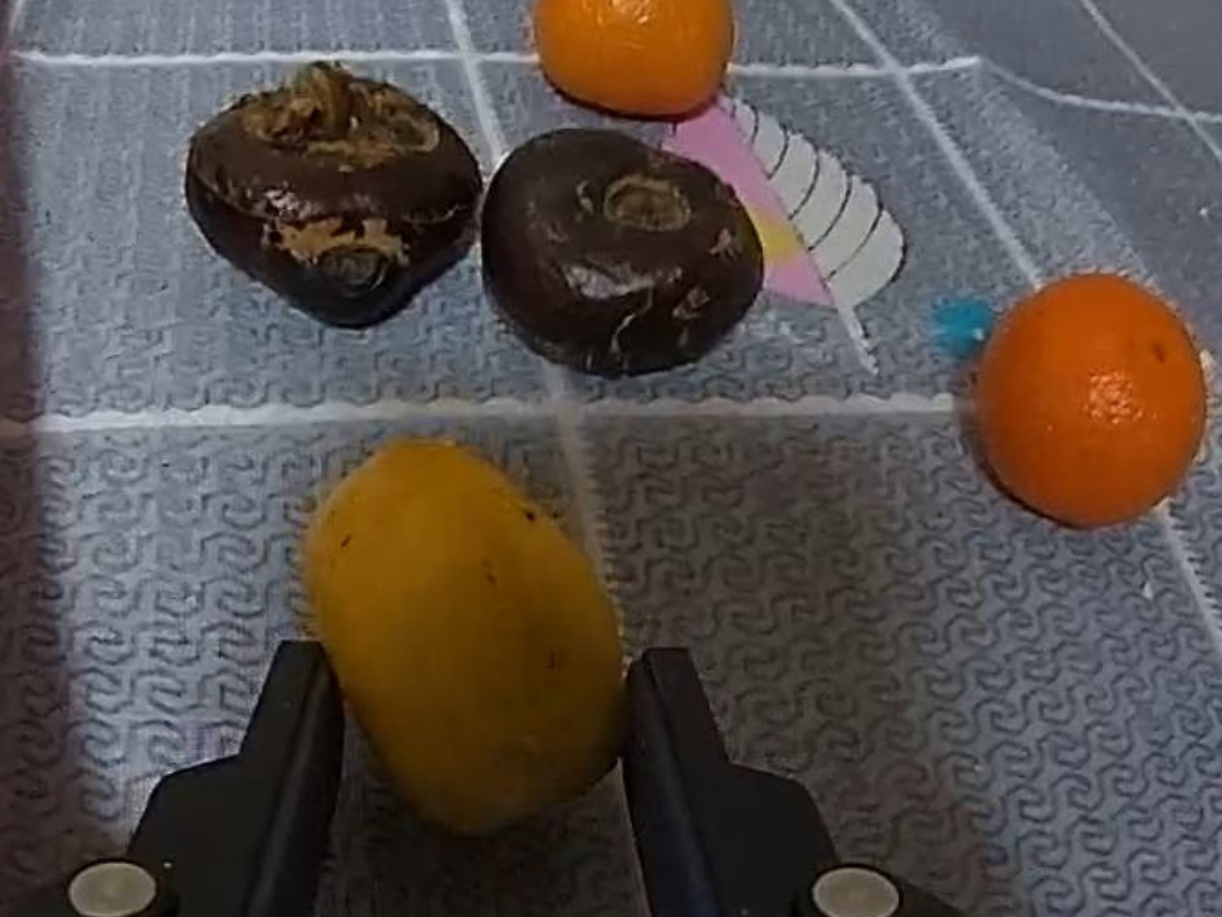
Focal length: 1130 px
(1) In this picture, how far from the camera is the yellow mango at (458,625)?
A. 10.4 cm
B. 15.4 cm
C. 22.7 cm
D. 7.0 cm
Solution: A
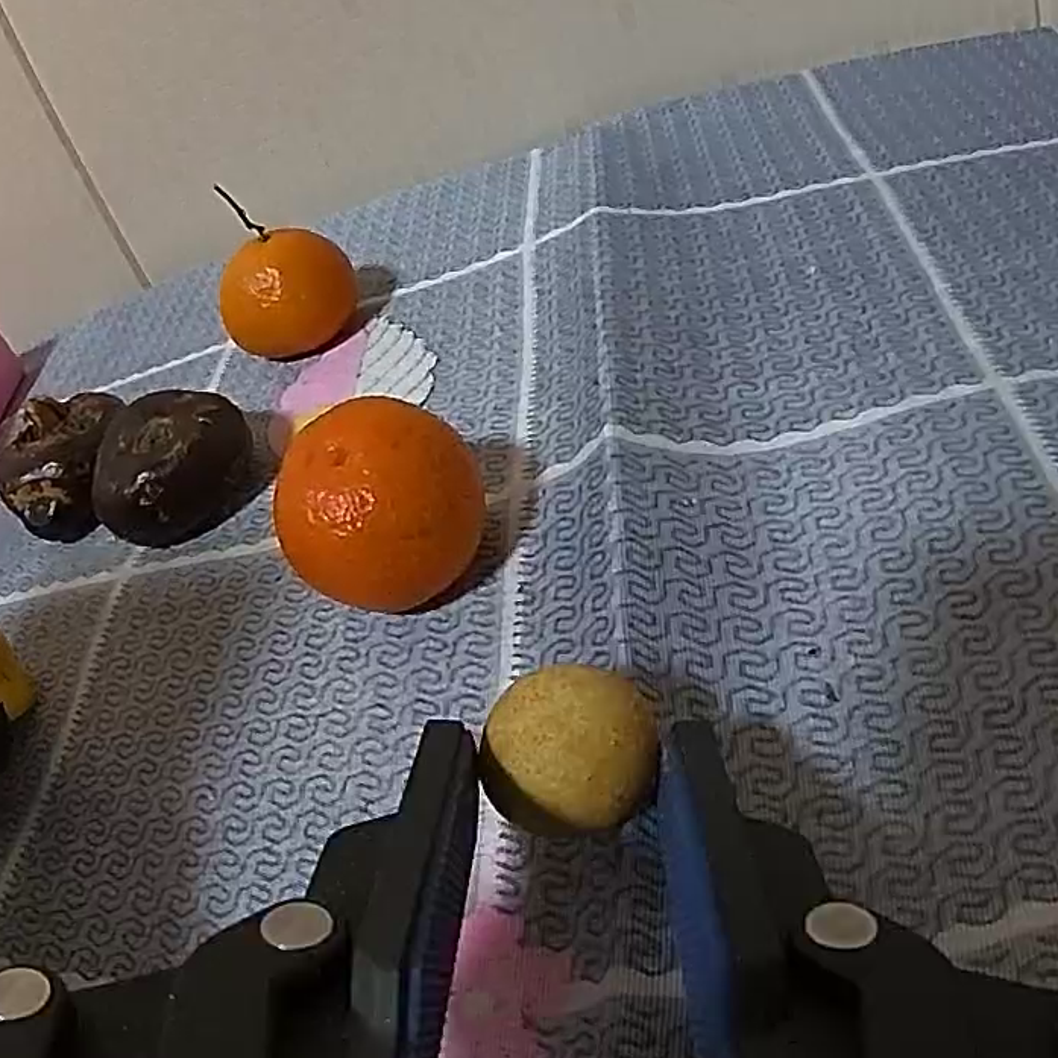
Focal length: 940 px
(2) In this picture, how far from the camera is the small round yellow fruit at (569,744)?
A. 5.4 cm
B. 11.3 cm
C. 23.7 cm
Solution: B
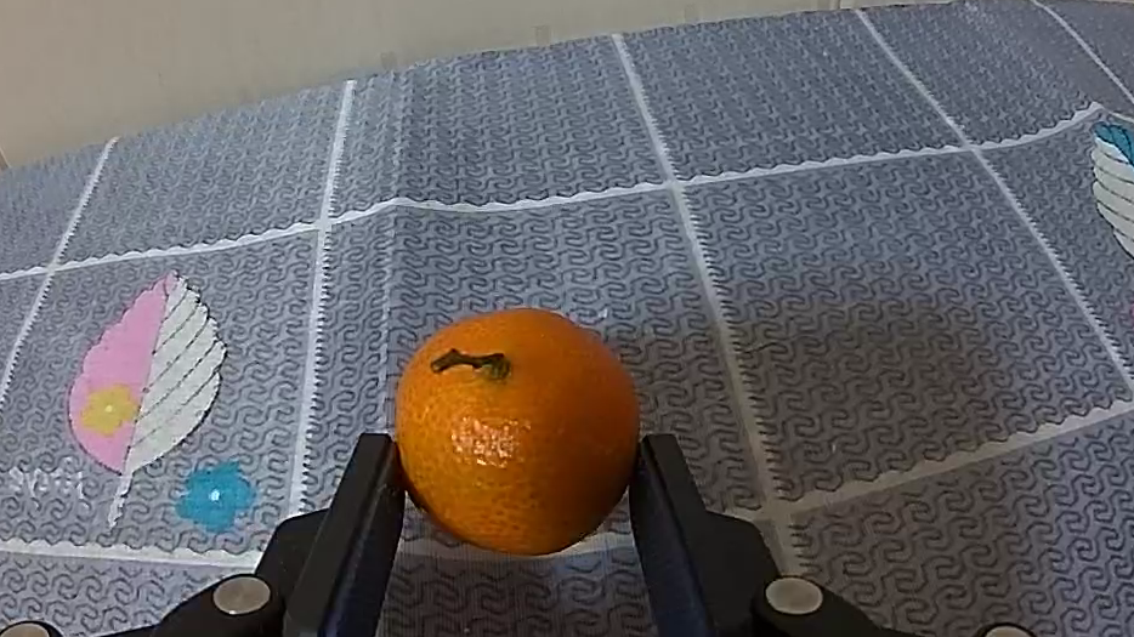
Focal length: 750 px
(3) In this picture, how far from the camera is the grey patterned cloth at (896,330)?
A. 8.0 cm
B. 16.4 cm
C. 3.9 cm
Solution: B
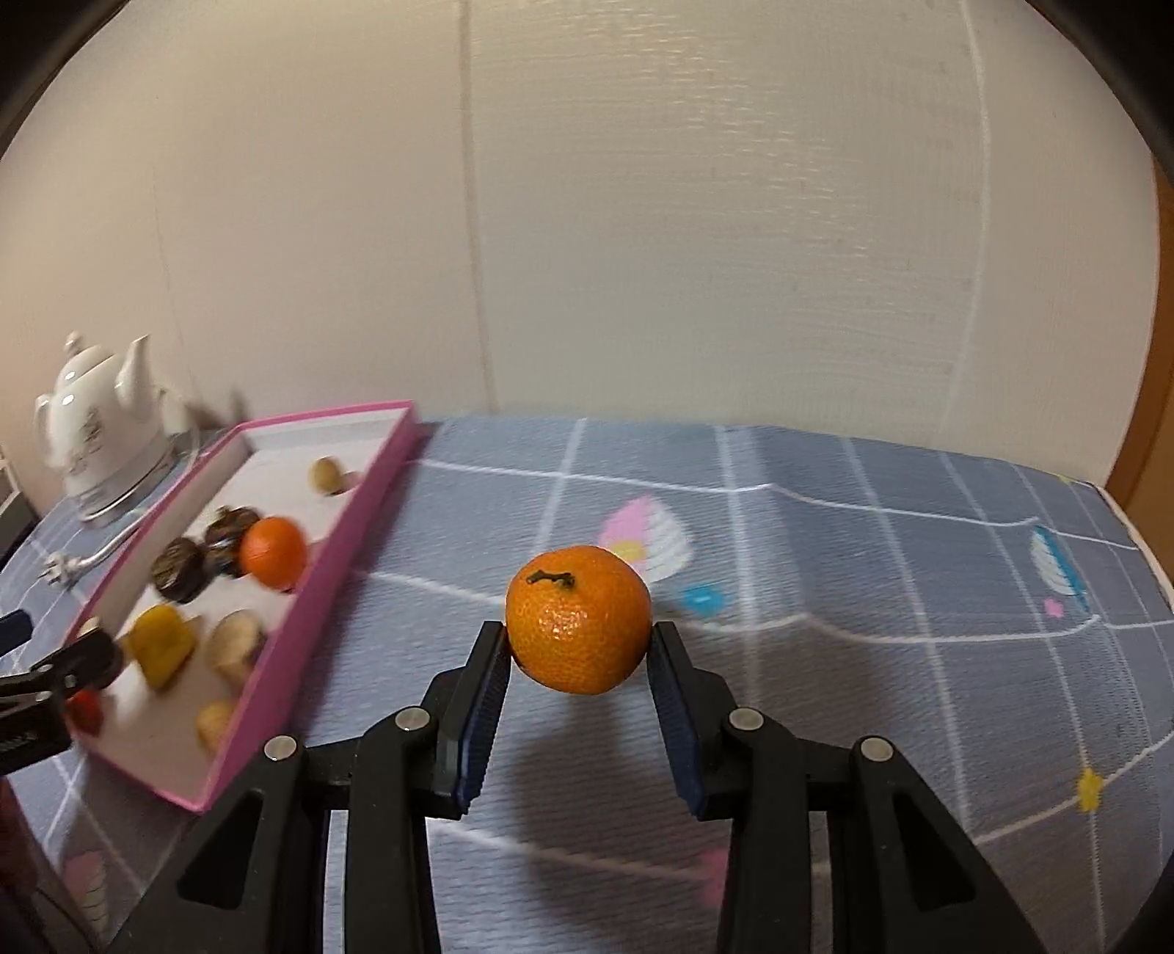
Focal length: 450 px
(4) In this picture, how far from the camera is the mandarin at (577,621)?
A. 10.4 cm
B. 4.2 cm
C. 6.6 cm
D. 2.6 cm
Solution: A
